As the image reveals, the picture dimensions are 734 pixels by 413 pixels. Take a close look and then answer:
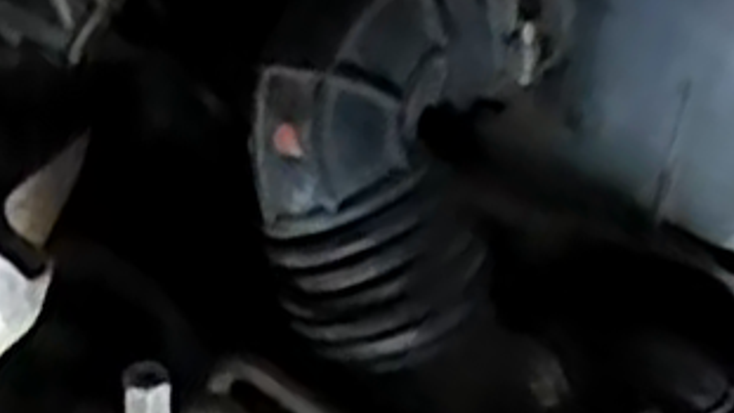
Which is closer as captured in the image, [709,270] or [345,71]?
[345,71]

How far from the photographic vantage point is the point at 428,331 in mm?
563

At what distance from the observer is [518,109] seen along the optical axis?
0.631 m

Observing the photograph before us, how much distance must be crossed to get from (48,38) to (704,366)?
0.296 m

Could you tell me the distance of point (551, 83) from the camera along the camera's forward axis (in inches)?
24.52

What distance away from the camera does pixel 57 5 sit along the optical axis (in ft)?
2.175

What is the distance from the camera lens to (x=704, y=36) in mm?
583

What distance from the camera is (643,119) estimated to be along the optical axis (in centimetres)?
61.1

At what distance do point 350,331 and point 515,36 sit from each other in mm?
122

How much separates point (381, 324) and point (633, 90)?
135mm

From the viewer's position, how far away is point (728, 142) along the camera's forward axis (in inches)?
23.70

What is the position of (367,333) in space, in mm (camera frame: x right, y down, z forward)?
(0, 45, 569)

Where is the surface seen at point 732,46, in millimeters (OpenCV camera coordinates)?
(132, -58, 581)

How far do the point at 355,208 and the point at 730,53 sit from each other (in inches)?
5.92

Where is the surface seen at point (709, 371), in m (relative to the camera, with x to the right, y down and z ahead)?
(0.123, 0.059, 0.578)

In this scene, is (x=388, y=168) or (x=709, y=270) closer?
(x=388, y=168)

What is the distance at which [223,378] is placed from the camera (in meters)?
0.557

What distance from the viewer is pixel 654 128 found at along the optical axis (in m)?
0.609

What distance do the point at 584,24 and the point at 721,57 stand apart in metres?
0.053

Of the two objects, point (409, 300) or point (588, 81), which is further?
point (588, 81)

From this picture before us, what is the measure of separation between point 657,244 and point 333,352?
0.447 feet
